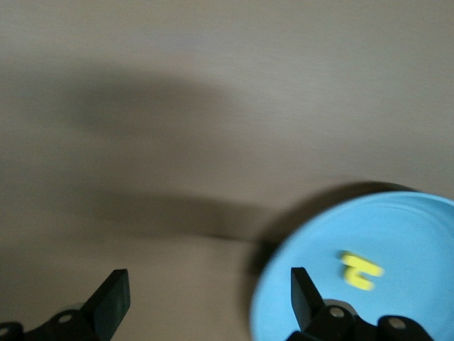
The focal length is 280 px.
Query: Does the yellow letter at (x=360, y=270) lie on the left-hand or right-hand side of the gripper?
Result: right
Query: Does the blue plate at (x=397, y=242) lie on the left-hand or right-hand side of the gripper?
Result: right
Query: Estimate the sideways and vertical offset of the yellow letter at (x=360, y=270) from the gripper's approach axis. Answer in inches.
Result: right 4.5 inches, down 0.9 inches
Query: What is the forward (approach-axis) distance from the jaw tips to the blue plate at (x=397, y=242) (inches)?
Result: 2.1 inches
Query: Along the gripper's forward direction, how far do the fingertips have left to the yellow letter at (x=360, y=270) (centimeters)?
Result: 4.6 centimeters
